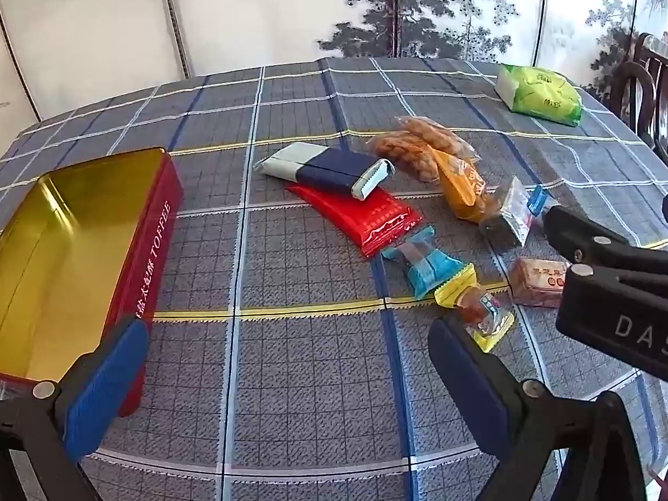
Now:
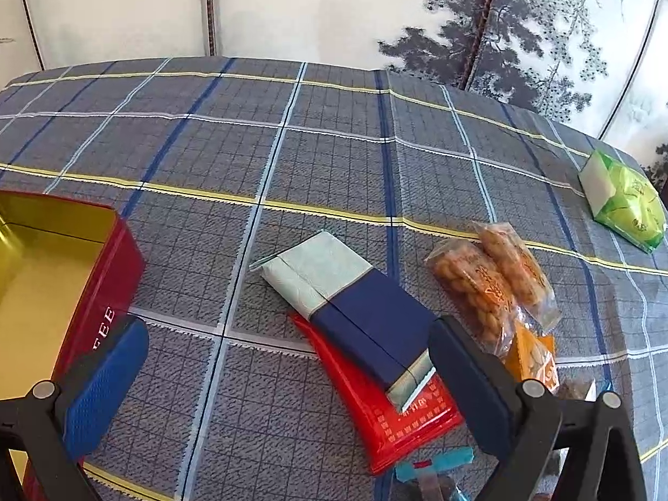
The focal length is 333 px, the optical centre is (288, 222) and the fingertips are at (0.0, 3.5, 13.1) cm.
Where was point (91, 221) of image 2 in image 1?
[143, 167]
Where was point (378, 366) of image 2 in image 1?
[341, 180]
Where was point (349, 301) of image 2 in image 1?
[317, 161]
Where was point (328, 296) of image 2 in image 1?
[304, 162]
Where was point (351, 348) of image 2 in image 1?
[323, 179]
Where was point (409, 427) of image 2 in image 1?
[379, 219]
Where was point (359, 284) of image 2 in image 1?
[322, 154]
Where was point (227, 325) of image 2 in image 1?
[246, 202]
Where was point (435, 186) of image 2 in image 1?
[370, 113]
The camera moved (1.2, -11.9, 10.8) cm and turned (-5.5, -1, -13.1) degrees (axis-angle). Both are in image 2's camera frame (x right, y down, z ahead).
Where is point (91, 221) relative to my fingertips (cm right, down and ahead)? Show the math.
Same point in image 1: (143, 167)
Lens distortion: too large to triangulate
Depth by eye ≈ 20.4 cm
Right of the camera ≈ -13.8 cm
Down from the camera ≈ 0.0 cm
From the fingertips = (right, down, depth) − fingertips = (-13.8, 0.0, 20.4) − (0.0, 3.5, 13.1) = (-13.8, -3.5, 7.3) cm
Between the fingers? no
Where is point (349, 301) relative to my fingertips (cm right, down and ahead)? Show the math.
Same point in image 1: (317, 161)
Lens distortion: small
Without the rotation = (317, 161) rotated by (5.5, 1, 13.1) degrees = (341, 137)
Disparity in y = 137 − 301 = -164 px
Pixels from centre = 137 − 222 = -85 px
Depth = (focal length × move down − pixels from centre × move ahead) / disparity = (333 × (-11.9) − (-85) × 10.8) / (-164) = (-3962.7 − (-918)) / (-164) = -3044.7 / (-164) = 18.6 cm
Right of the camera ≈ 3.5 cm
Down from the camera ≈ 4.5 cm
From the fingertips = (right, down, depth) − fingertips = (3.5, 4.5, 18.6) − (0.0, 3.5, 13.1) = (3.5, 1.0, 5.5) cm
Between the fingers? no
